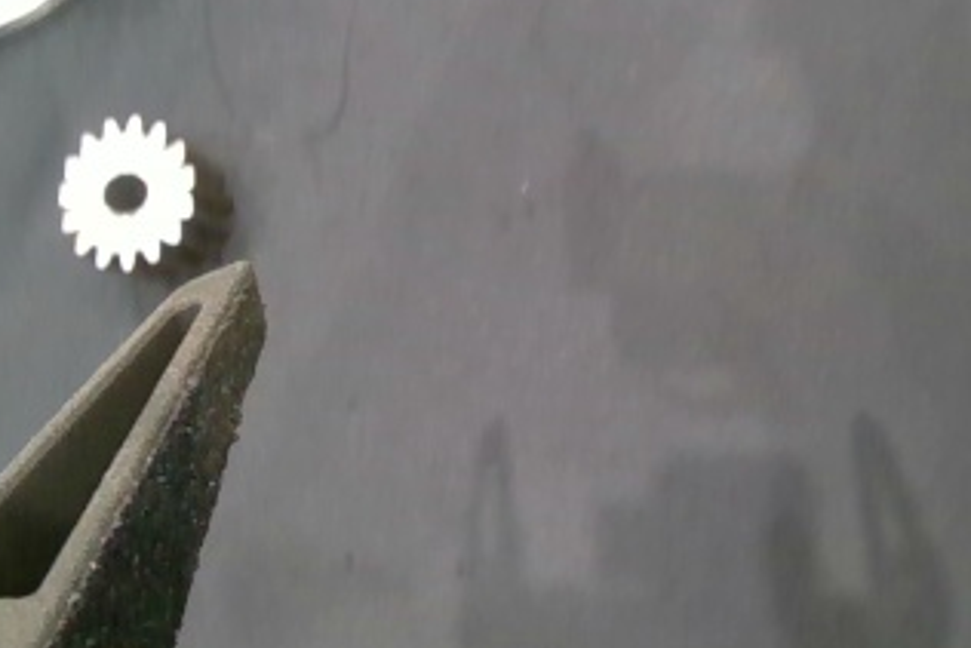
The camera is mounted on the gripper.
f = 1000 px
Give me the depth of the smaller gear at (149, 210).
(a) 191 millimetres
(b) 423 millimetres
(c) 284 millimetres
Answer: (c) 284 millimetres
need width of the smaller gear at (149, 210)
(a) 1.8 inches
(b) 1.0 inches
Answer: (a) 1.8 inches
